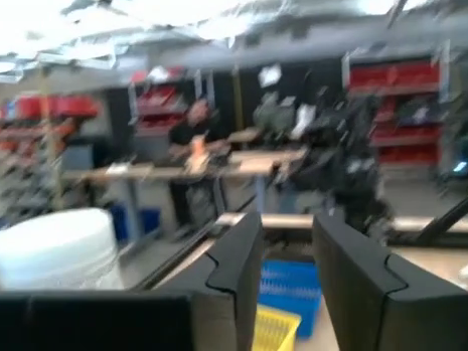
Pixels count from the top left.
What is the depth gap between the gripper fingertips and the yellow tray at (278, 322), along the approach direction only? 22.0 cm
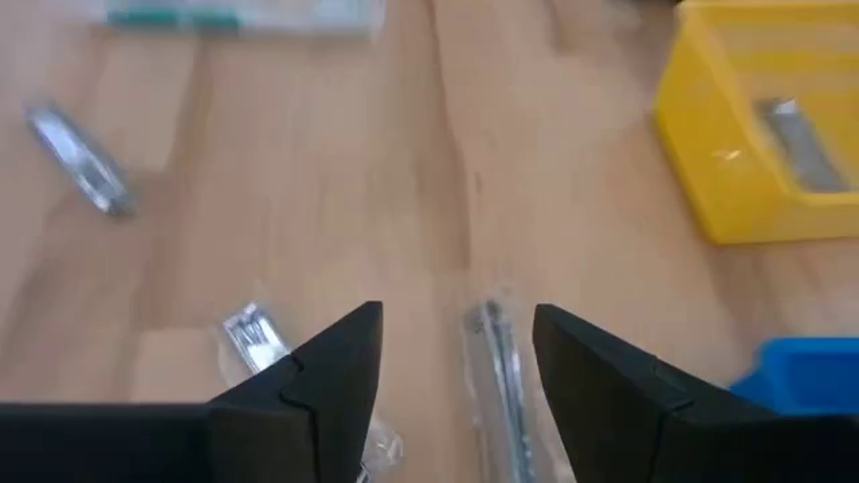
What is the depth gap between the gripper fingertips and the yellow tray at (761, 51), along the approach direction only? 15.1 cm
